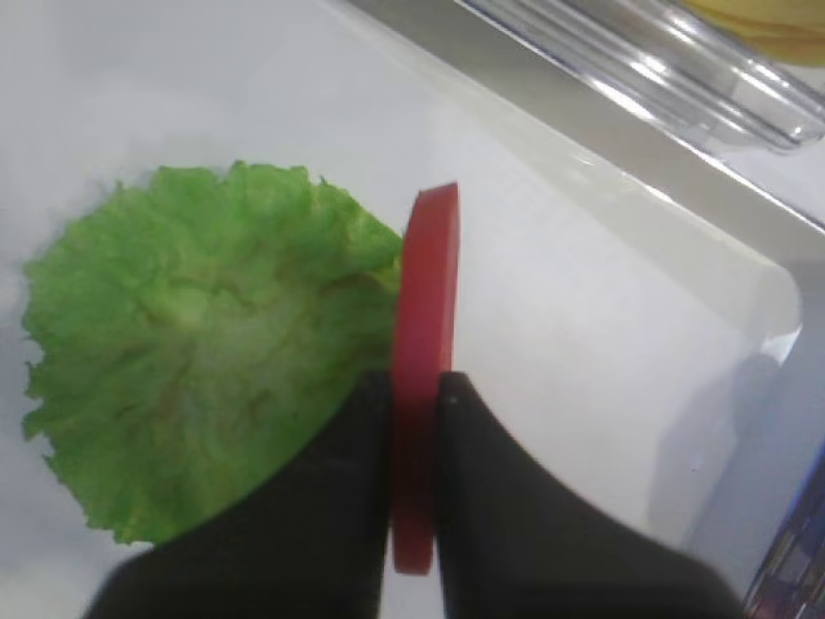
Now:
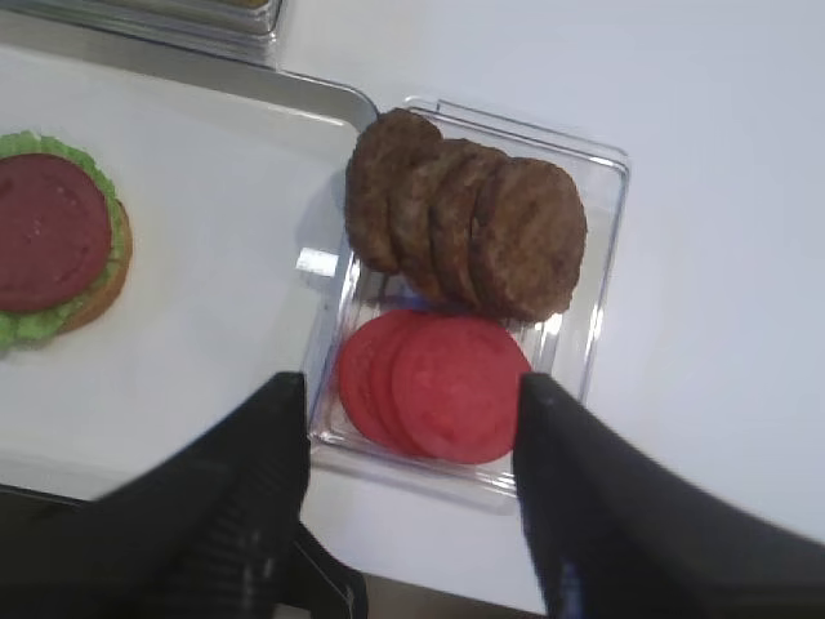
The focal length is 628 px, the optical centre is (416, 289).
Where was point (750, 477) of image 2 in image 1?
out of view
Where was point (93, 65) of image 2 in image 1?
[413, 44]
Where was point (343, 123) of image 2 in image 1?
[781, 266]
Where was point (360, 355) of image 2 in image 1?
out of view
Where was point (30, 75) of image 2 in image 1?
[301, 30]
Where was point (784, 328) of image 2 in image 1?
out of view
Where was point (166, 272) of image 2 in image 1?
hidden
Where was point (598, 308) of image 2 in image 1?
out of view
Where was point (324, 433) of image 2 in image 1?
out of view
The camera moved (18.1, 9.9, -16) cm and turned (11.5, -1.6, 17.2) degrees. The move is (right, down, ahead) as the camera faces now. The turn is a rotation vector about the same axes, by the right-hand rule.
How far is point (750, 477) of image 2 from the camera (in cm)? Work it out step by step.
In image 1: out of view, so can't triangulate
Depth by eye ≈ 37.1 cm
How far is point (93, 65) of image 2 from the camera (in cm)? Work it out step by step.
In image 1: (413, 44)
Lens distortion: small
With the camera's turn undone = (413, 44) rotated by (-11.5, 1.6, -17.2) degrees = (380, 187)
Parallax in x = 380 - 93 = 287 px
Pixels from centre = 380 - 416 = -36 px
Depth = (focal length × move right - pixels from centre × move ahead) / parallax = (628 × 18.1 - (-36) × (-16)) / 287 = (11366.8 - 576) / 287 = 10790.8 / 287 = 37.6 cm
